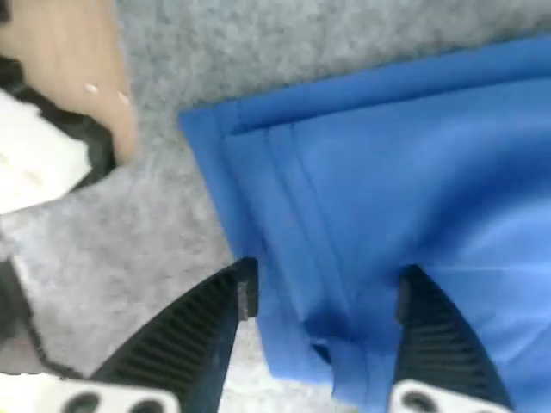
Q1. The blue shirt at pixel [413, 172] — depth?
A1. Around 0.097 metres

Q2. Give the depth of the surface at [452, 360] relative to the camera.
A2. Around 0.084 metres

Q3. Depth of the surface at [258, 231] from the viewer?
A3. Around 0.121 metres

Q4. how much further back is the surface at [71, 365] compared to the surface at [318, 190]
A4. Around 0.095 metres

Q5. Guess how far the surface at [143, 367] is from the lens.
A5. Around 0.082 metres

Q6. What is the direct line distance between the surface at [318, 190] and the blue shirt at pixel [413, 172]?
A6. Around 0.025 metres

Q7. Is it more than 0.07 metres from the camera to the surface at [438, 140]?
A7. Yes

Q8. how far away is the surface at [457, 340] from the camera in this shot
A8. Around 0.089 metres

